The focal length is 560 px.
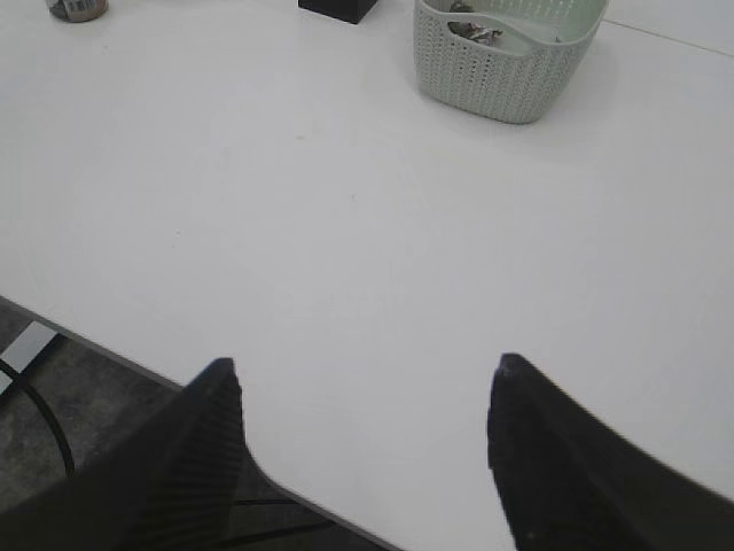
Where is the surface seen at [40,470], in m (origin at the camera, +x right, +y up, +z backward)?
(-0.610, -0.402, -1.054)

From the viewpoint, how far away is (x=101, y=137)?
1.565ft

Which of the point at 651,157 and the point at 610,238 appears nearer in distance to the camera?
the point at 610,238

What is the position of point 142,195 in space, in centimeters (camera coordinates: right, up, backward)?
(-17.6, 4.5, -44.1)

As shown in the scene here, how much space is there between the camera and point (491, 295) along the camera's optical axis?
40.4 cm

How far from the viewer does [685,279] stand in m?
0.422

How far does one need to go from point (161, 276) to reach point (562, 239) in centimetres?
30.1

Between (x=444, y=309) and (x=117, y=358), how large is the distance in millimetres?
219

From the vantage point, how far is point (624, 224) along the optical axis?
45.2cm

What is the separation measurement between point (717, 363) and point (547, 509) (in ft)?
1.178

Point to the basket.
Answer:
(506, 52)

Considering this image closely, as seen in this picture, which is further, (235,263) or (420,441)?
(235,263)

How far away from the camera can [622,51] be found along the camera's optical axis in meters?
0.602

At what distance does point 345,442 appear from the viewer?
0.334 metres

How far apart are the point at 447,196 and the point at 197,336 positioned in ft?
0.730

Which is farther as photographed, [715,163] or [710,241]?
[715,163]

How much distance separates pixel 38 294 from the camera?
382mm

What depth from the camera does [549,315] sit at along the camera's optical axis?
0.396 metres
